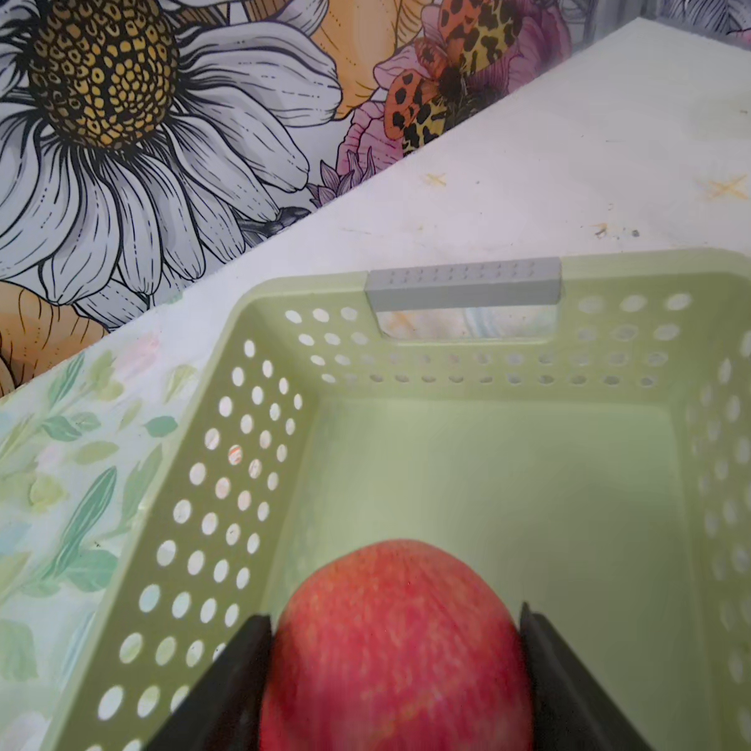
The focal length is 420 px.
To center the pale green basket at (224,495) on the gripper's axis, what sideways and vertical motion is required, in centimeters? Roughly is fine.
8 centimeters to the left, 4 centimeters down.
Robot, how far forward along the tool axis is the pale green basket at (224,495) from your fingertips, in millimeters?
88 millimeters.
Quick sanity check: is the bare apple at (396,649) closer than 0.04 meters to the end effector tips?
Yes.
